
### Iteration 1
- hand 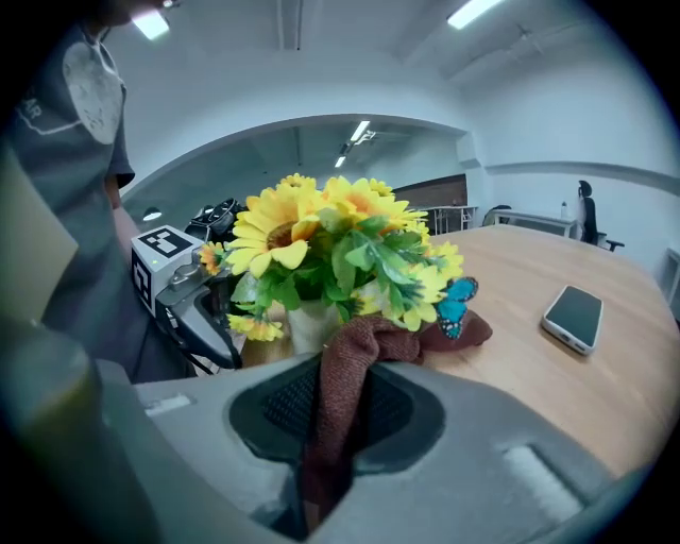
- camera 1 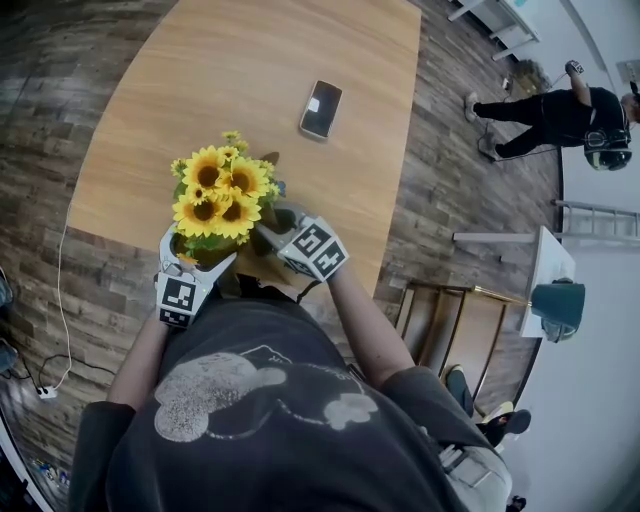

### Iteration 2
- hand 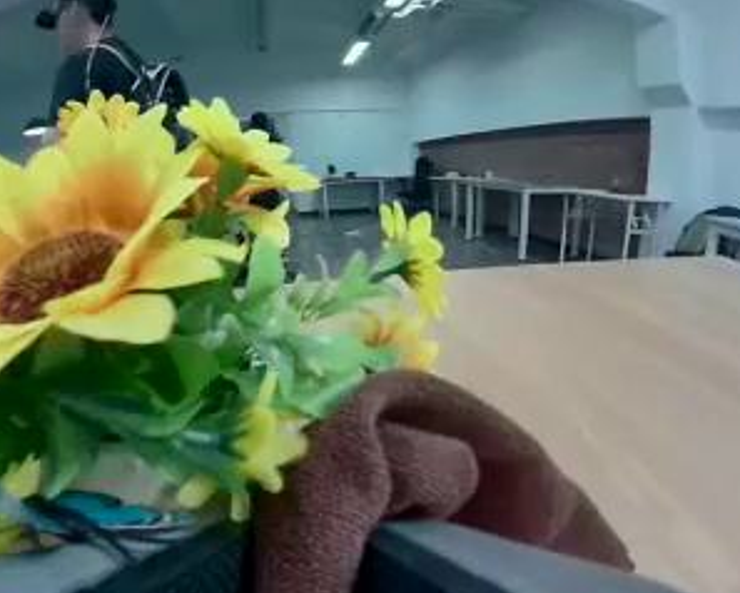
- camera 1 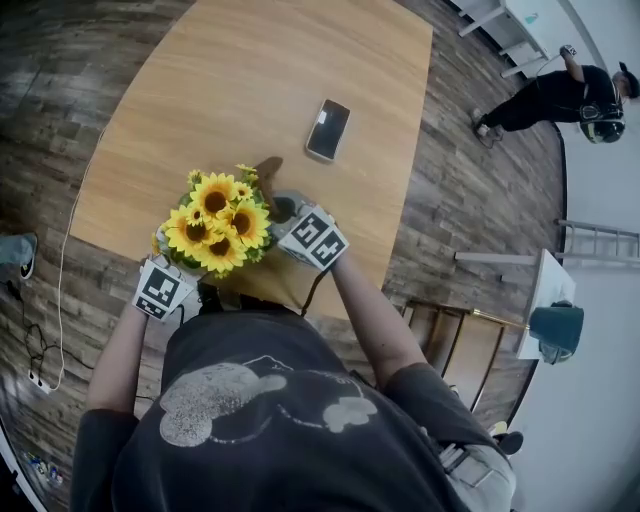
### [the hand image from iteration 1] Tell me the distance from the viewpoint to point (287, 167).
That's 15.7 ft.

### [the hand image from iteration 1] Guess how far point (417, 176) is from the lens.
I'd say 12.2 ft.

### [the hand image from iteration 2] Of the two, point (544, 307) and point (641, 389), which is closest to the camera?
Point (641, 389), it seems.

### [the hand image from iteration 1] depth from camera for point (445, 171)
Somewhere near 9.3 ft.

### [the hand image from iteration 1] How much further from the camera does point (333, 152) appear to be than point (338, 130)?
Point (333, 152) is 4.0 ft farther back.

